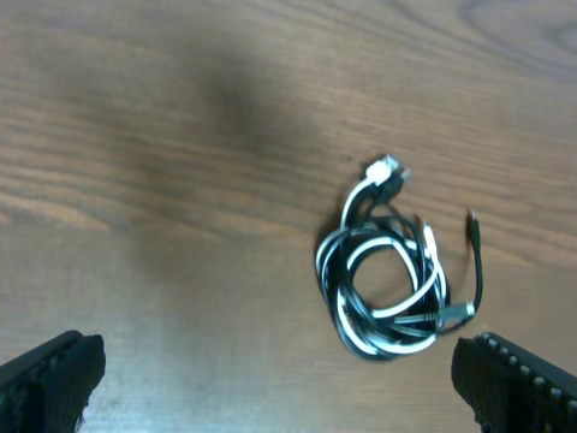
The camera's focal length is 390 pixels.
[INFO] estimated 3D distance, the spot at (396, 65) to the spot at (384, 268): 18 cm
[INFO] range to the spot at (65, 405): 8 cm
[INFO] nearer of the spot at (120, 184) and the spot at (518, 232): the spot at (120, 184)
